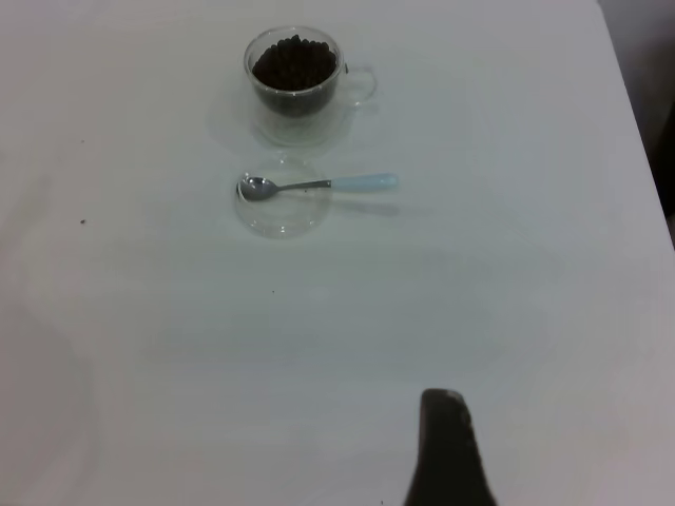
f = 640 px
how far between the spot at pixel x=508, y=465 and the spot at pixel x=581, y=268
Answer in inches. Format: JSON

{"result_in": 7.1}

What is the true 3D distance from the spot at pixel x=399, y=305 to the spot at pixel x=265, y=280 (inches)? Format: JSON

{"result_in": 4.5}

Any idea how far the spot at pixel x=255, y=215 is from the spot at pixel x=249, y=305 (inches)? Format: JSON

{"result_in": 3.6}

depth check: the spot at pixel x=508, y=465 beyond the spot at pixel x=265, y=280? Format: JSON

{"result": false}

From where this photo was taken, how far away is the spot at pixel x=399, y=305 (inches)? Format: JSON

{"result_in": 20.5}

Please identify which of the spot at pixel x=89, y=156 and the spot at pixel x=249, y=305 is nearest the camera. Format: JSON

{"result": "spot at pixel x=249, y=305"}

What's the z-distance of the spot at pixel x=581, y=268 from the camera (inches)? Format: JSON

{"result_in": 21.1}

